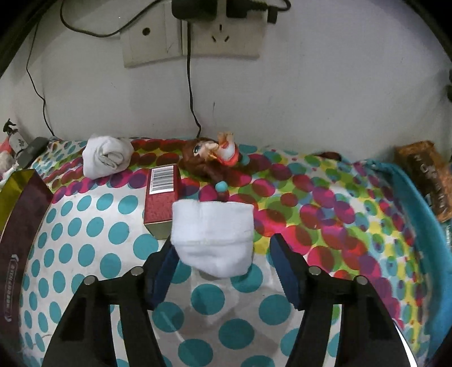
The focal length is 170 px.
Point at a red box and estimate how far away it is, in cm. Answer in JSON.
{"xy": [162, 198], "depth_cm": 13.1}
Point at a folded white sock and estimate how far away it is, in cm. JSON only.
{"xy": [212, 237], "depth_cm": 8.9}
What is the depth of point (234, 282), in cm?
11.7
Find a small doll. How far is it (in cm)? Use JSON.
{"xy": [215, 155], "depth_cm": 14.8}
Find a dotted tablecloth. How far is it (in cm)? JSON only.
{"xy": [99, 254], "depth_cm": 12.3}
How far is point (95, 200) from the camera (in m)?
0.163
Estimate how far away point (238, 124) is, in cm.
21.2
